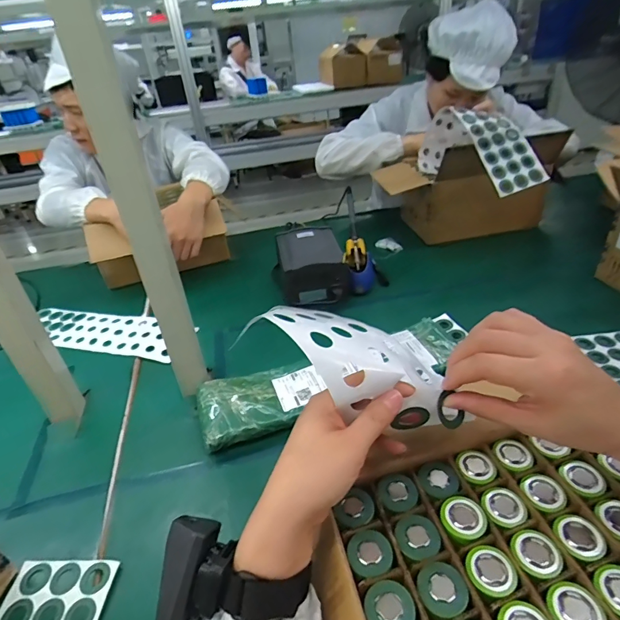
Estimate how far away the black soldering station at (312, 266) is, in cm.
87.3
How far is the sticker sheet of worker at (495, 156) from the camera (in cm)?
89.8
